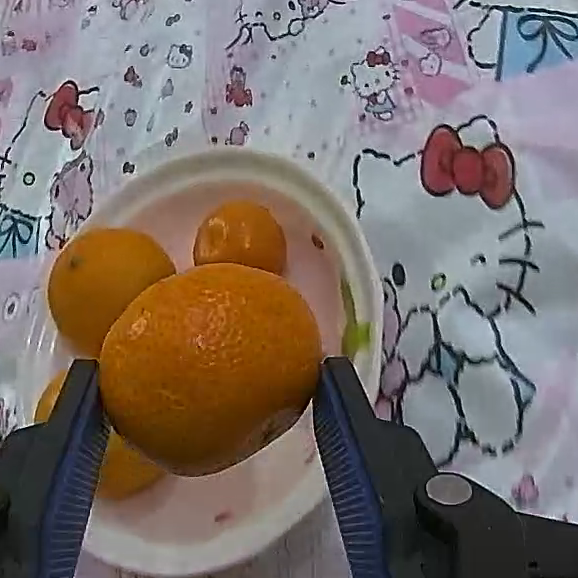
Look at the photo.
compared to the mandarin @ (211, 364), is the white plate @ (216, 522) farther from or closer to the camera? farther
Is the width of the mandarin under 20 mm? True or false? false
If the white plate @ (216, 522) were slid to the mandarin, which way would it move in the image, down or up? up
